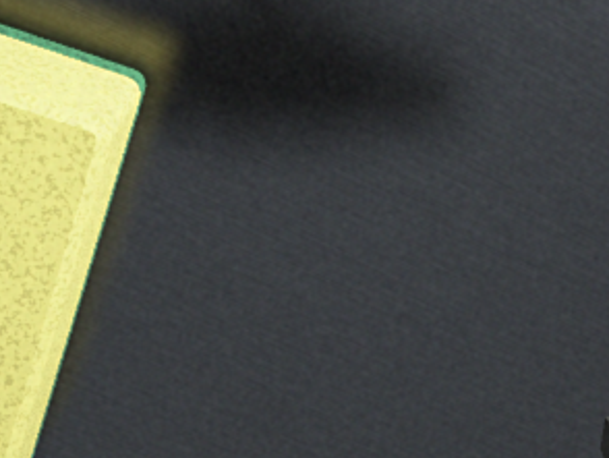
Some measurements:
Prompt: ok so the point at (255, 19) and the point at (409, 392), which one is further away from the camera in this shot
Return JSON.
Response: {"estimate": "point at (409, 392)"}

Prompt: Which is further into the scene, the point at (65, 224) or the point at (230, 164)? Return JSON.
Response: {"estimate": "point at (230, 164)"}

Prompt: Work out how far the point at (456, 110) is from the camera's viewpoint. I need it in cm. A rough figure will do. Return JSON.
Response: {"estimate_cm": 16}

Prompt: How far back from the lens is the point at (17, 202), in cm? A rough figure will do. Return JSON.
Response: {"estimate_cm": 13}

